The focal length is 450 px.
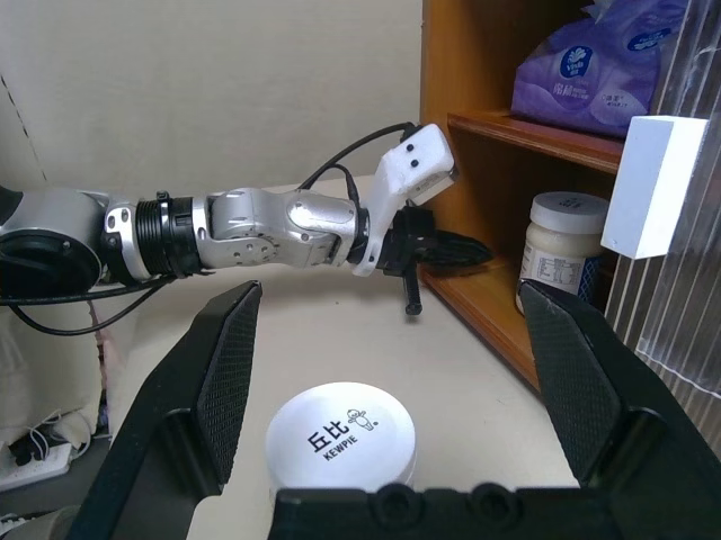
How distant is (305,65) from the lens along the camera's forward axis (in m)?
0.947

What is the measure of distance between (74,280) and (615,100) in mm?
345

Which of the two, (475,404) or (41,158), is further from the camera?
(41,158)

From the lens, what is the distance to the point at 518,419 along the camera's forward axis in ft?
0.905

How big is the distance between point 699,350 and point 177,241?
0.982 feet

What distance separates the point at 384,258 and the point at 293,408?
19.3 centimetres

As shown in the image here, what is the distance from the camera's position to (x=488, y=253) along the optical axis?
0.375 meters

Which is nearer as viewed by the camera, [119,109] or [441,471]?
[441,471]

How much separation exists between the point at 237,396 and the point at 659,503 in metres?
0.072

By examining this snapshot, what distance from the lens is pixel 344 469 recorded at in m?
0.144

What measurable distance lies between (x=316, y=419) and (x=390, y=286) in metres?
0.269

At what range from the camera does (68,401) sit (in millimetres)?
1005

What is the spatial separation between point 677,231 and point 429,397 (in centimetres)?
17.5

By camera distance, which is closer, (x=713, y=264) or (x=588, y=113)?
(x=713, y=264)

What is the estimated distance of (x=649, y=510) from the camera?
0.066 meters

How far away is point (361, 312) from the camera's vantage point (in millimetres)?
393

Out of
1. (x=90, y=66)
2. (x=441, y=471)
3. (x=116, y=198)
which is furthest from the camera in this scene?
(x=90, y=66)

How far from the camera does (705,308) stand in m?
0.174

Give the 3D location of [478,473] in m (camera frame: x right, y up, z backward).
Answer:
(0.068, -0.113, -0.243)

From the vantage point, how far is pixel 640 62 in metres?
0.227

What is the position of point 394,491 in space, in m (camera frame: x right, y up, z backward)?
(0.006, -0.032, -0.062)

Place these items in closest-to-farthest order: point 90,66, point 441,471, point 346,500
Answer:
1. point 346,500
2. point 441,471
3. point 90,66

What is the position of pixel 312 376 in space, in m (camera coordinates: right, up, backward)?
(-0.030, -0.078, -0.321)
